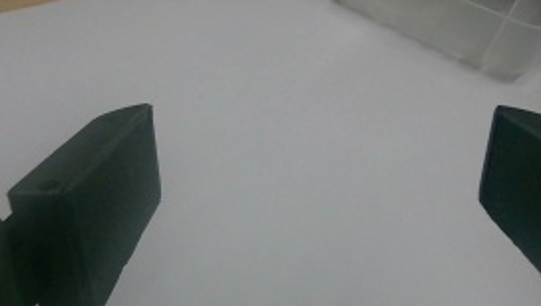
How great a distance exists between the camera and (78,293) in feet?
0.240

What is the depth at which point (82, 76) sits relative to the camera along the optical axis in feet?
0.985

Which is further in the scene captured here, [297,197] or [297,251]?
[297,197]

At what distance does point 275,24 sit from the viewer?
1.308 feet

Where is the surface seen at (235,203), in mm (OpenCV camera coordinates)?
(-18, 26, 228)

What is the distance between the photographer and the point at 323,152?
268 mm

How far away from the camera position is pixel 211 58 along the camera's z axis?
1.113 ft

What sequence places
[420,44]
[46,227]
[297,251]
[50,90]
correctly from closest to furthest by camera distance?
1. [46,227]
2. [297,251]
3. [50,90]
4. [420,44]

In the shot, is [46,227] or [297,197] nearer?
[46,227]

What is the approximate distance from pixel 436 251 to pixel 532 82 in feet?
0.802

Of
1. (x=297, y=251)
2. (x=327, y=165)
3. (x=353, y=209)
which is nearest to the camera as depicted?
(x=297, y=251)

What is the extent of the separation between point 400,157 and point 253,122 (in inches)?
3.84

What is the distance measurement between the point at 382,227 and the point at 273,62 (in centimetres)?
17.3

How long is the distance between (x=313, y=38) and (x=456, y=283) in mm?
252

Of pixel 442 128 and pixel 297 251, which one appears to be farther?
pixel 442 128

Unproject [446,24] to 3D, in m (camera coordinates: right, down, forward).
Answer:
(0.159, -0.116, 0.377)

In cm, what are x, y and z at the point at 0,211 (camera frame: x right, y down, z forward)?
(-12.6, 2.7, 20.9)

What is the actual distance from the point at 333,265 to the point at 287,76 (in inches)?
6.70

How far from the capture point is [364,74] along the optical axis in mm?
347

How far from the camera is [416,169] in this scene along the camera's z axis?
0.264 m

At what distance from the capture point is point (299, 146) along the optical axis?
0.270 metres

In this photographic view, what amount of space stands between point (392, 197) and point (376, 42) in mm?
200

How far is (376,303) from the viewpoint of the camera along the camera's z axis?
19.2 centimetres
